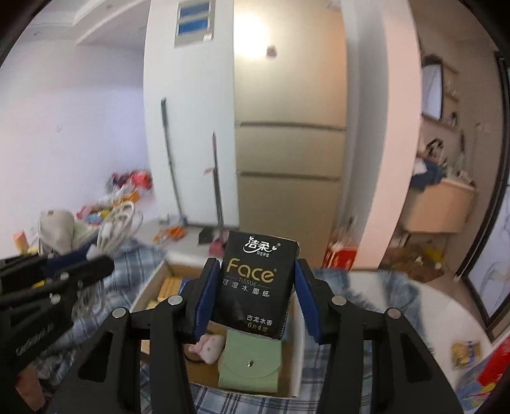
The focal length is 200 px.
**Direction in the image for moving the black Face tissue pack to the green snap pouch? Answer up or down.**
down

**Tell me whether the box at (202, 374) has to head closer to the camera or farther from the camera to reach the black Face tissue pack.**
closer

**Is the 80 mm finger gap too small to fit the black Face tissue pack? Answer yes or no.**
no

